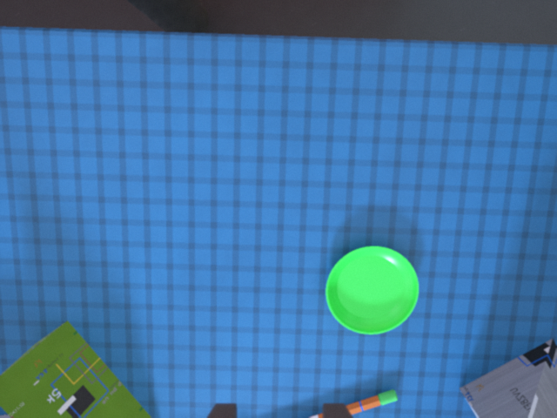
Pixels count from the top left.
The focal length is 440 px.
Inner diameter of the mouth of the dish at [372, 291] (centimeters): 6 centimeters
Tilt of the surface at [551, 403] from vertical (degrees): 45°
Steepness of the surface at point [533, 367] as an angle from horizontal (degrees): 90°
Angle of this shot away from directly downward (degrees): 11°
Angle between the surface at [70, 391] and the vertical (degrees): 30°
